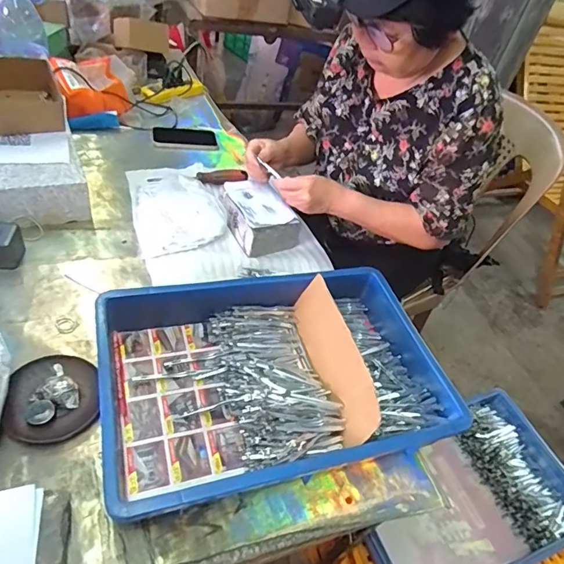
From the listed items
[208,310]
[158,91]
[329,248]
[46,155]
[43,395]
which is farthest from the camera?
[158,91]

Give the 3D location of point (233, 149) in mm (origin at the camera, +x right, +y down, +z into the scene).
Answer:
(-117, -320, 1082)

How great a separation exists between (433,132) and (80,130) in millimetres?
743

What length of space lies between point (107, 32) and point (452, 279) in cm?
116.8

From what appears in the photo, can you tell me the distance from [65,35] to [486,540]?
1491 millimetres

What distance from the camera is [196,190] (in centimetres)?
84.8

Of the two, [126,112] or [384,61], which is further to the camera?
[126,112]

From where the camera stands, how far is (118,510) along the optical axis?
417mm

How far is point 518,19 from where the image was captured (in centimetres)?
124.9

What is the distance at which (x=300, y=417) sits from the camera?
55.5 cm

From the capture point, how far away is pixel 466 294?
1578 mm

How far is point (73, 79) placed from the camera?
0.955 meters

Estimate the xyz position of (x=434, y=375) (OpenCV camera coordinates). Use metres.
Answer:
(0.213, 0.130, 0.626)

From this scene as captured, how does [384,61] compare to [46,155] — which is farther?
[46,155]

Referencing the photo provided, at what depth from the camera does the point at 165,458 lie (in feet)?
1.713

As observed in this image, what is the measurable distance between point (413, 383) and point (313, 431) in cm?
17.5

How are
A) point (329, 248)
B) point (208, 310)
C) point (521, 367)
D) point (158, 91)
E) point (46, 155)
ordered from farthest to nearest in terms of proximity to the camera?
point (521, 367)
point (158, 91)
point (329, 248)
point (46, 155)
point (208, 310)

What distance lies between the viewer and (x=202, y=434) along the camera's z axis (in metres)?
0.550

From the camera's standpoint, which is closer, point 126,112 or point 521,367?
point 126,112

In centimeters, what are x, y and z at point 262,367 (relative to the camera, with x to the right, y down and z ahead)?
(-2.6, 11.7, 61.1)

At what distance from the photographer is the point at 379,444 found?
50.9 cm

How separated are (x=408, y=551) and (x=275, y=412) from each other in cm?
40.5

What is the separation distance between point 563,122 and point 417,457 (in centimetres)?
180.6
